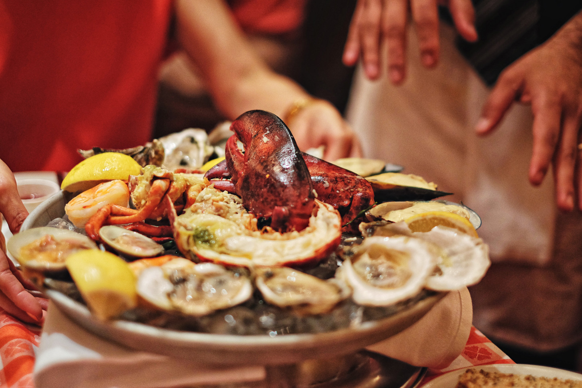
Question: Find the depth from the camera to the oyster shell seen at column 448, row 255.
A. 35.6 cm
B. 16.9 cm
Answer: A

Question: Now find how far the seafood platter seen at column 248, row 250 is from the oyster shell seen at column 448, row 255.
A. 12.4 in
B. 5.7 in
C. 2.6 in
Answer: B

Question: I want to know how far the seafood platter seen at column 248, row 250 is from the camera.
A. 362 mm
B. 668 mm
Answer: A

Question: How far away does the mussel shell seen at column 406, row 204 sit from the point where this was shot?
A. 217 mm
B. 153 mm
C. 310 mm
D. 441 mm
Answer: D

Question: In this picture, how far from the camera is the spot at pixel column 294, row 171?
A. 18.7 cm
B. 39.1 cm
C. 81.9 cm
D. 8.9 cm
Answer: B

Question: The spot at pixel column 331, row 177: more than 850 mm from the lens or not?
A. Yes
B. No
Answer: B

